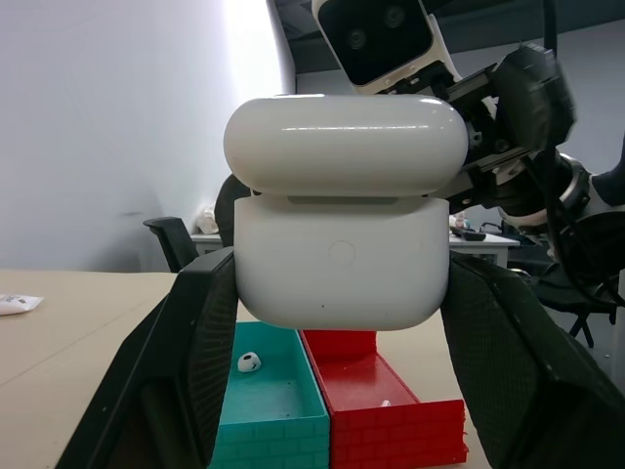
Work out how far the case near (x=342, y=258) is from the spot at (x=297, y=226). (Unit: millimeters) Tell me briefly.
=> Roughly 12 mm.
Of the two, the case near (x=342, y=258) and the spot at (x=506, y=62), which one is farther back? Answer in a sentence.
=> The spot at (x=506, y=62) is the more distant one.
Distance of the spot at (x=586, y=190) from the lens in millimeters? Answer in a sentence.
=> Its depth is about 275 mm.
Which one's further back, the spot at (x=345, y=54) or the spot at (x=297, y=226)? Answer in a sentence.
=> It's the spot at (x=345, y=54).
